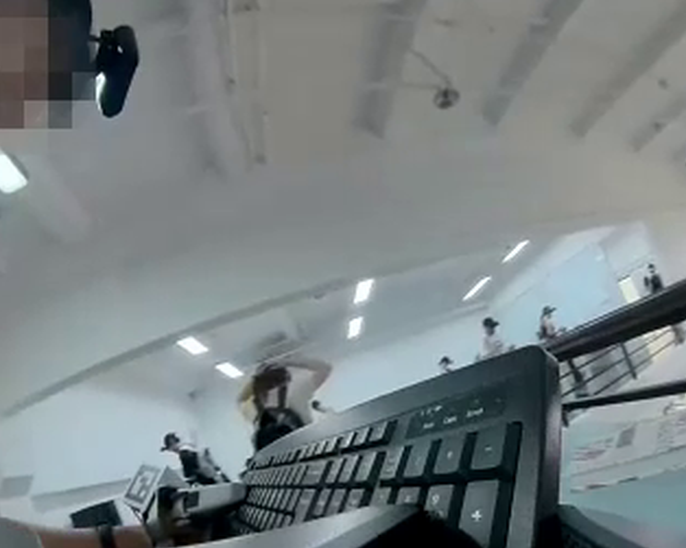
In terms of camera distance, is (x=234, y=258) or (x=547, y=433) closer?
(x=547, y=433)

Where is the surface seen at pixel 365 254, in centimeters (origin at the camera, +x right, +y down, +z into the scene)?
(21.1, -18.8, 325.0)

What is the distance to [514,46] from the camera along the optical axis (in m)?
2.440

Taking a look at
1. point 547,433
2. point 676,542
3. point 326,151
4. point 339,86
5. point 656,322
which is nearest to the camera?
point 676,542

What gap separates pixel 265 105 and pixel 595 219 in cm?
367.5

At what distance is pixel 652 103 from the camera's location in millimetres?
2670

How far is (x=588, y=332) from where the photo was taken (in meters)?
0.698

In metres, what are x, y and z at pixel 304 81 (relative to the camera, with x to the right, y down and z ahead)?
(-0.360, -1.421, 2.521)

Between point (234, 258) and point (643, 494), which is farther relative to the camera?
point (234, 258)

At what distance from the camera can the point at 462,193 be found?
3.303 m

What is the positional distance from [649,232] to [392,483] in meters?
5.146

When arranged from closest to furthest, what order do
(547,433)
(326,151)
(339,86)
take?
(547,433), (339,86), (326,151)

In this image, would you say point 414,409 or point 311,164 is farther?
point 311,164

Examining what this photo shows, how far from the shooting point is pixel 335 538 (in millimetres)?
72

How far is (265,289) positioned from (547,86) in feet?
11.037

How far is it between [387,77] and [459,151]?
1190 millimetres

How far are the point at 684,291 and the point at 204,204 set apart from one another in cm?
342.7

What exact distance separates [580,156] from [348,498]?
4519 mm

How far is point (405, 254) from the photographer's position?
3239 mm

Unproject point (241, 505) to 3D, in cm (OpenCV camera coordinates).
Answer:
(-12.6, 23.2, 31.6)

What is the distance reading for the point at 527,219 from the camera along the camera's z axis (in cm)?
324.6

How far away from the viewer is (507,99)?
287.8 cm

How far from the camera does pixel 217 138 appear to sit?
9.126 feet
